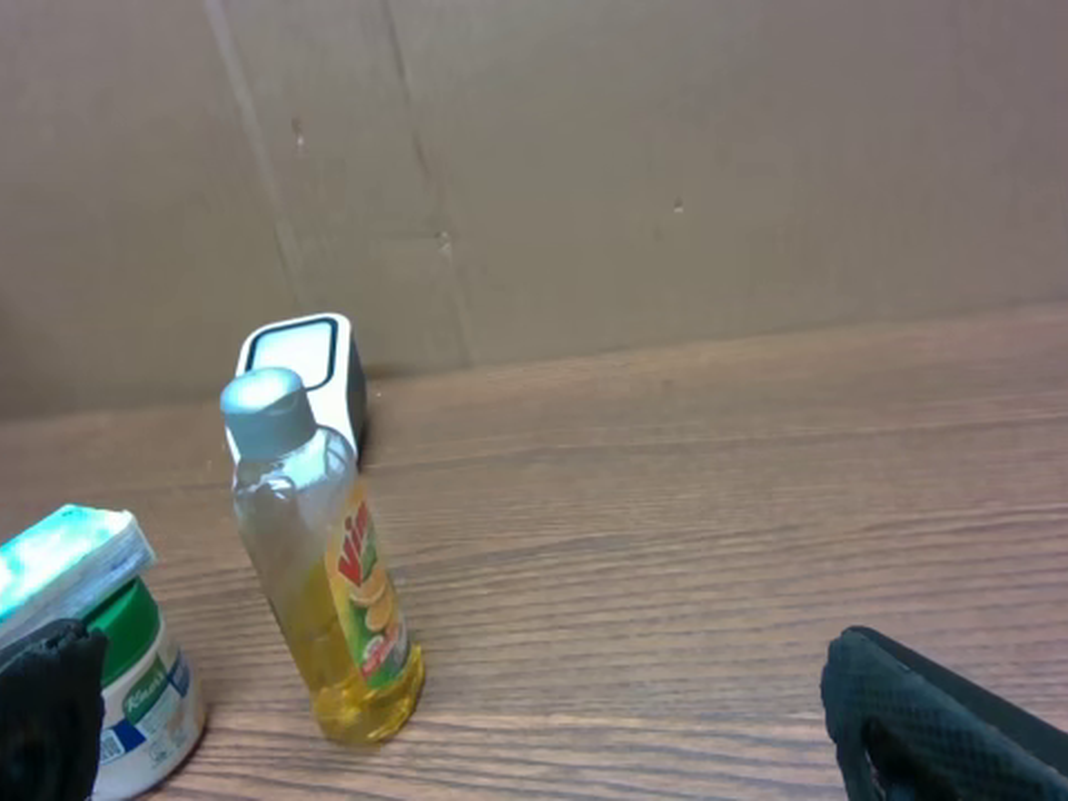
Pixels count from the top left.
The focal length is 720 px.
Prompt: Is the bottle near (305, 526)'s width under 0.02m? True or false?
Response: false

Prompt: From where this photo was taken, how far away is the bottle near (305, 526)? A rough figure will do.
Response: 0.26m, roughly.

